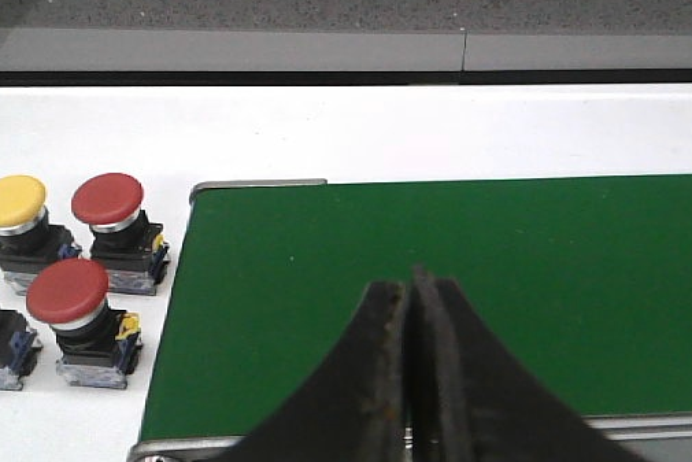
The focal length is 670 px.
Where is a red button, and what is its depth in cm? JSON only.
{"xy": [108, 199], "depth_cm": 37.7}
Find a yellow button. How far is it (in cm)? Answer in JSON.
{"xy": [11, 200], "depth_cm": 37.4}
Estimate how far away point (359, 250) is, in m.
0.36
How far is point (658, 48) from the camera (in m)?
0.57
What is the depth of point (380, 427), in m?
0.07
